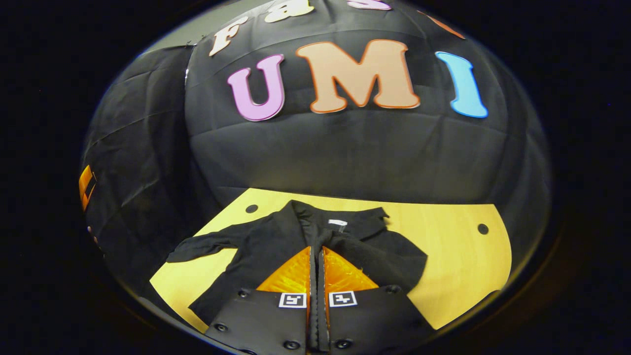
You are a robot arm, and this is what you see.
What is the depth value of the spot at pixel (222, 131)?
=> 64.9 centimeters
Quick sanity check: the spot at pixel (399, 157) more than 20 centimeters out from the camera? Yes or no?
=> yes
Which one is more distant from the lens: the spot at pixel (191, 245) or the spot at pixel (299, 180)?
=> the spot at pixel (299, 180)
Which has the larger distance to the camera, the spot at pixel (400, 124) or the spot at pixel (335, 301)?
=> the spot at pixel (400, 124)
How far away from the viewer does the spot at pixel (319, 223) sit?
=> 48.6 centimeters
